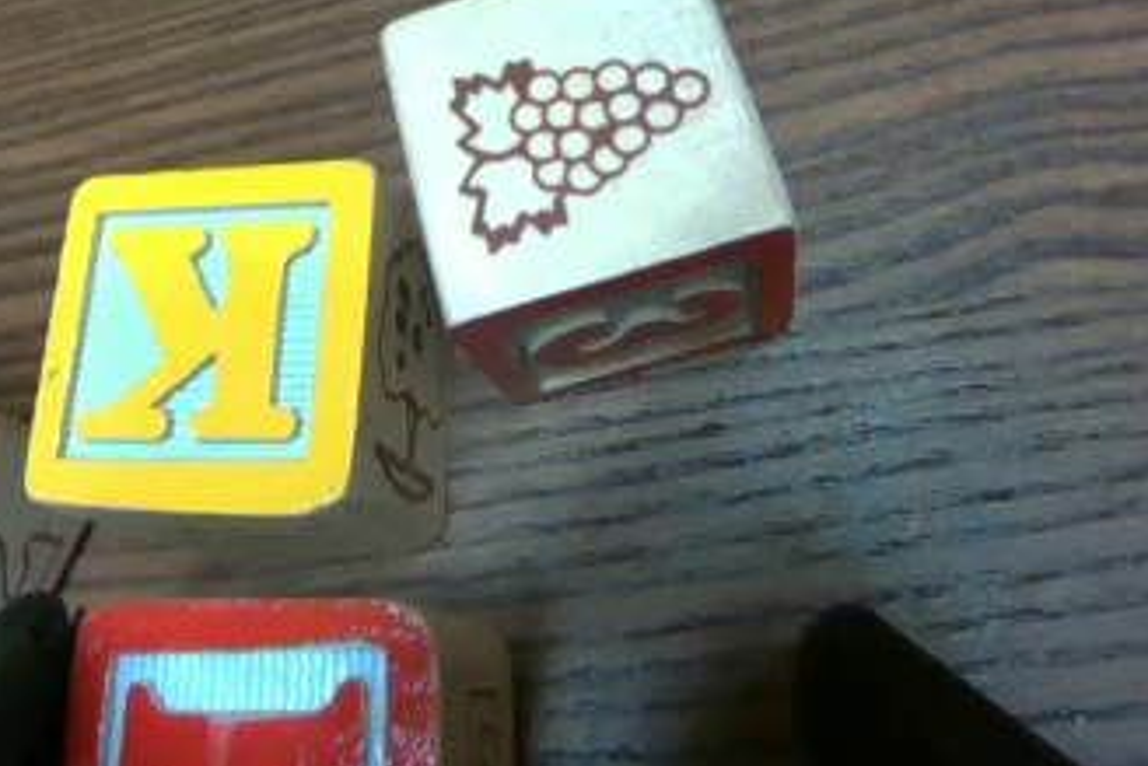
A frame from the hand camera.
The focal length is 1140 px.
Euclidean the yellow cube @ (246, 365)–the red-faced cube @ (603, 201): 3.3 centimeters
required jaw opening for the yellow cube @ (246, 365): 3.7 centimeters
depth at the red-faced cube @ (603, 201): 9.4 centimeters
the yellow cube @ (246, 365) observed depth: 9.5 centimeters
